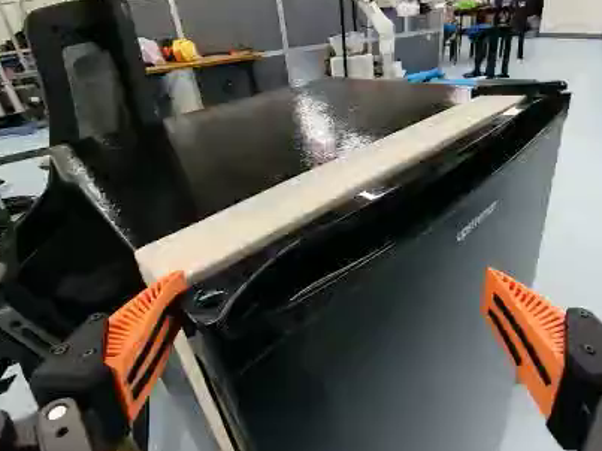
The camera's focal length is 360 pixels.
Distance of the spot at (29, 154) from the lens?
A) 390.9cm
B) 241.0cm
A
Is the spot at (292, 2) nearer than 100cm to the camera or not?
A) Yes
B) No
B
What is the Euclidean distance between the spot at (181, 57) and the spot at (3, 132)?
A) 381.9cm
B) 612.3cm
A
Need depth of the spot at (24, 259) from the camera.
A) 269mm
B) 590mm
B
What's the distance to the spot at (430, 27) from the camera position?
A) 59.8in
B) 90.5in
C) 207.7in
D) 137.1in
D
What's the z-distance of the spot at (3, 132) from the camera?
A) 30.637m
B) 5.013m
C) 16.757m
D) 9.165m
B
